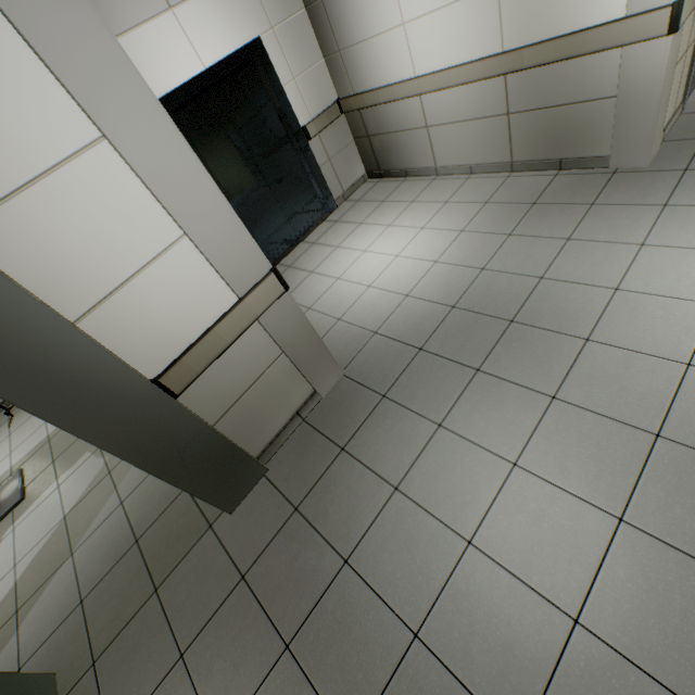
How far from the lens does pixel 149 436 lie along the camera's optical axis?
1.95 meters

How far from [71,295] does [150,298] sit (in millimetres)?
327

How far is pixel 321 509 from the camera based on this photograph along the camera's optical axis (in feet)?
7.45

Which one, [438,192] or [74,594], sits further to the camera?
[438,192]

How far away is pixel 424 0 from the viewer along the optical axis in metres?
3.30

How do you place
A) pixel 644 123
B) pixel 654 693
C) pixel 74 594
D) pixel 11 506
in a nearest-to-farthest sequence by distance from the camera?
pixel 654 693 → pixel 74 594 → pixel 644 123 → pixel 11 506

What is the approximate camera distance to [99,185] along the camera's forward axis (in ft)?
5.07

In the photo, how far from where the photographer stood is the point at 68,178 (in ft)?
4.83

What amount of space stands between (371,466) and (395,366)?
0.83 meters

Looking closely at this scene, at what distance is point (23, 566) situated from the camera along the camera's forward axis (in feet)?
9.97

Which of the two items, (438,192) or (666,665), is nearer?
(666,665)

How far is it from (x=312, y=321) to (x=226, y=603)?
7.91 feet

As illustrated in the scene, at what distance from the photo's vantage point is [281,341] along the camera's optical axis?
2438 millimetres

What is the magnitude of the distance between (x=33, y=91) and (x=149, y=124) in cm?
39

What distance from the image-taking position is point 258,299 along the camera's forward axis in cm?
220

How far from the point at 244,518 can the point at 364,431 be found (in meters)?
1.04

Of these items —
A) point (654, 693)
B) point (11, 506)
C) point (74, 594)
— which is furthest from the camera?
point (11, 506)

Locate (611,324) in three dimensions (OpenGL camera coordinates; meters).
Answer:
(1.74, 0.15, -2.29)

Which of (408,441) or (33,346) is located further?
(408,441)

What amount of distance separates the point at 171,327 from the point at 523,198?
3.52m

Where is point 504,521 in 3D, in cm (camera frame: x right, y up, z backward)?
(82, -92, -183)

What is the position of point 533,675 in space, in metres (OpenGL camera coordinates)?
(0.77, -1.36, -1.44)

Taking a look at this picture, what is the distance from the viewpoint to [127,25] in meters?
3.13
